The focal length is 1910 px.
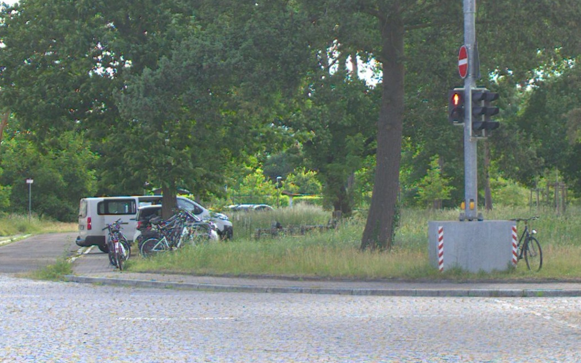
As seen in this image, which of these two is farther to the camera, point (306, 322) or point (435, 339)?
point (306, 322)

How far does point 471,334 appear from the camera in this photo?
21.8 meters

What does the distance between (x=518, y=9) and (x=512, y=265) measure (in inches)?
223

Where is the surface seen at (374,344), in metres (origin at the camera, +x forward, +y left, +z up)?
(20.52, -0.90, -1.74)

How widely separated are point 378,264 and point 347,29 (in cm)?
762

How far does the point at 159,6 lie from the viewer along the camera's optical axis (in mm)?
52085

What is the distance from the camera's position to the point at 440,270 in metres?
35.0

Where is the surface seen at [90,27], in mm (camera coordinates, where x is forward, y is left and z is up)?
(51811, 5410, 4152)

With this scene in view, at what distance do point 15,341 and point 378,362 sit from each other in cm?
469

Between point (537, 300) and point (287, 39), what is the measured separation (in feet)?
38.1

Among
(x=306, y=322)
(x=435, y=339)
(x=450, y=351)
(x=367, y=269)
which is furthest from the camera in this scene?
(x=367, y=269)

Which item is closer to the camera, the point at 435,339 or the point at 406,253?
the point at 435,339

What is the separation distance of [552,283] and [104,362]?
17051mm

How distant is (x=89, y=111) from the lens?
55.2 m

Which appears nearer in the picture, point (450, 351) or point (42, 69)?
point (450, 351)

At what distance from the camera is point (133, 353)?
1892cm

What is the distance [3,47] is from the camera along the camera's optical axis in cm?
5350

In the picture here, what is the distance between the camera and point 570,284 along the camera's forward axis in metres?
33.3

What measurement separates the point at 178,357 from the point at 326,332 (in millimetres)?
4067

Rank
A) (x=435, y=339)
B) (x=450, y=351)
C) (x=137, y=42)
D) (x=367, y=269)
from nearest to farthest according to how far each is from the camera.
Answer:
(x=450, y=351), (x=435, y=339), (x=367, y=269), (x=137, y=42)

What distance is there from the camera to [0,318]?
24.8 meters

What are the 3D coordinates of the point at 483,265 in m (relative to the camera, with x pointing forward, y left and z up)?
(34.46, -3.47, -1.50)

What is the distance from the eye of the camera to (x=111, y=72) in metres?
53.2
